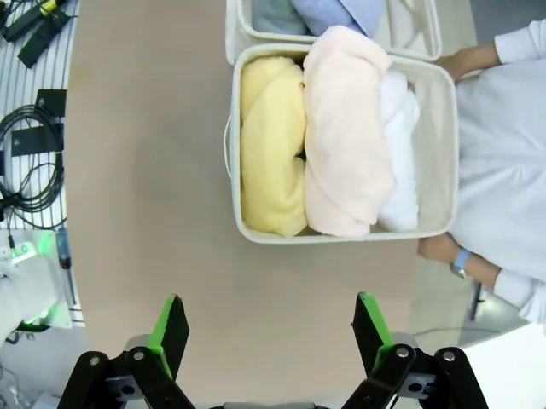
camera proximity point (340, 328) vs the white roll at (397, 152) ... The white roll at (397, 152).
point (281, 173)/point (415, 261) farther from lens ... Point (415, 261).
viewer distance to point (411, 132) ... 41 centimeters.
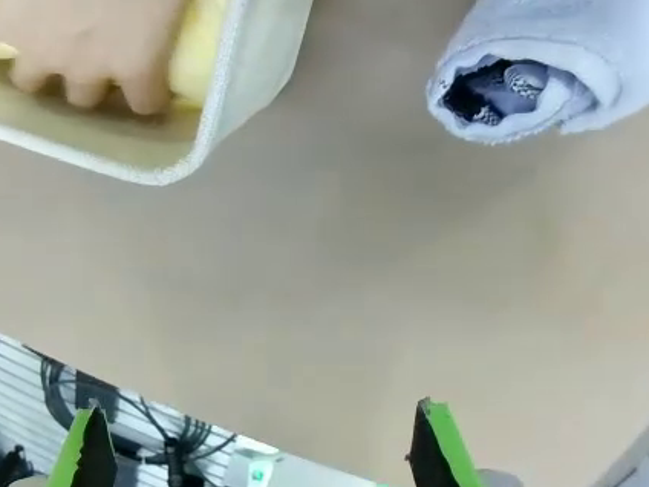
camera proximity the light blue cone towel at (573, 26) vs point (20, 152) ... The light blue cone towel at (573, 26).
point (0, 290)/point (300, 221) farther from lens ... Point (0, 290).
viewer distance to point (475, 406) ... 41 centimeters.
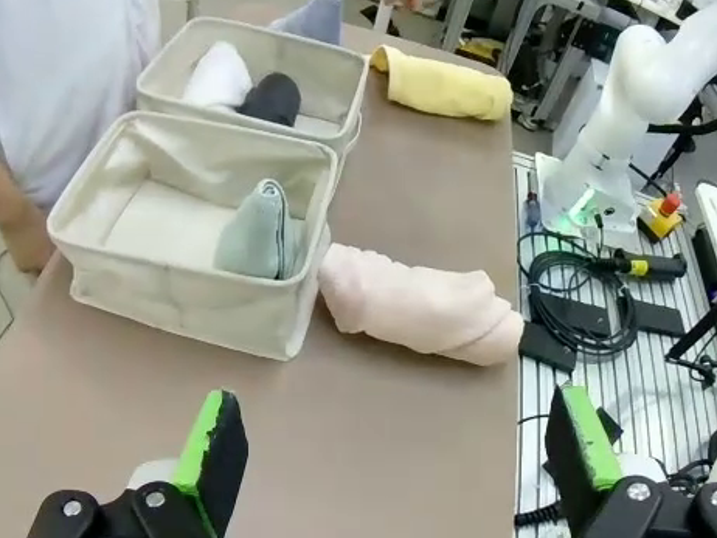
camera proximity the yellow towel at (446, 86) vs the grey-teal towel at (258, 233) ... The grey-teal towel.
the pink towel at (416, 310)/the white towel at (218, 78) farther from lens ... The white towel.
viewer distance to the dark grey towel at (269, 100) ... 77 centimeters.
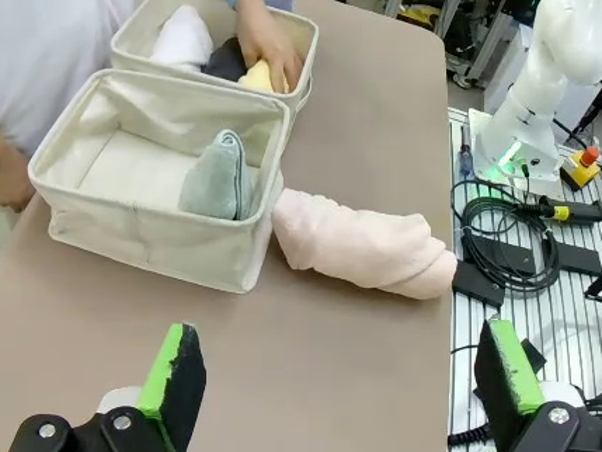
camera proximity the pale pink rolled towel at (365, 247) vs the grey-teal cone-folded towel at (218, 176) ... The grey-teal cone-folded towel.
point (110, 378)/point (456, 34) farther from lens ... Point (456, 34).
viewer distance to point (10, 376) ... 49 centimeters.
